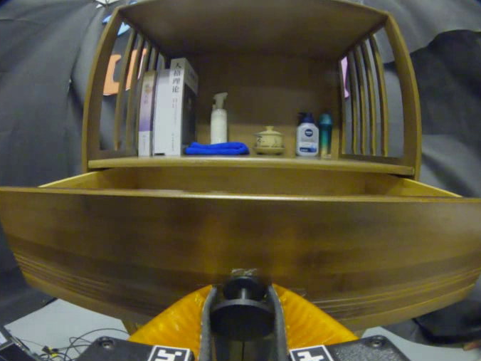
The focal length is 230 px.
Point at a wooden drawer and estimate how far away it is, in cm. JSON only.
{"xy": [127, 235], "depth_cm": 13.0}
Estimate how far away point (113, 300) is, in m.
0.141
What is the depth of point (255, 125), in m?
0.616
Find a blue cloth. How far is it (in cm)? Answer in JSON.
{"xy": [231, 148], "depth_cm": 49.5}
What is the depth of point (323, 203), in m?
0.129
